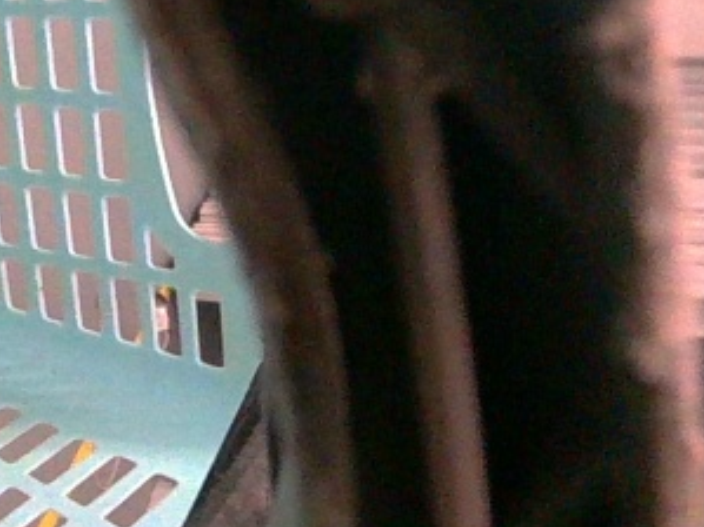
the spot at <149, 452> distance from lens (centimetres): 27
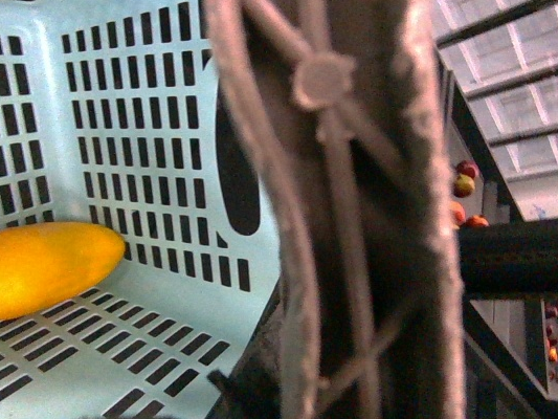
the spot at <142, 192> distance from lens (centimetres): 30
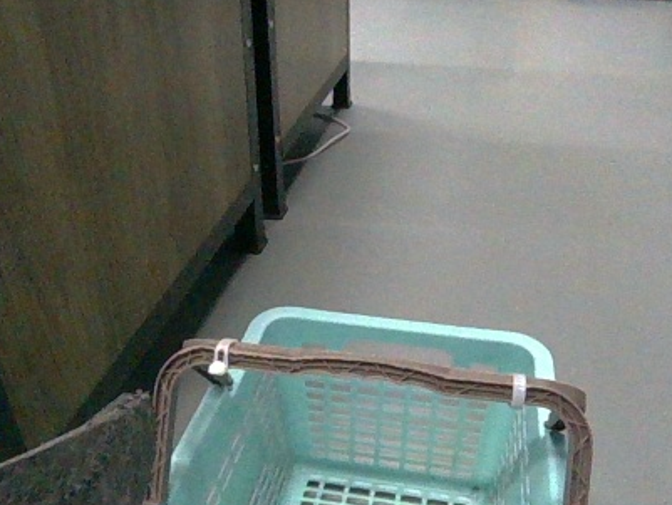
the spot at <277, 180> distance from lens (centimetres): 112
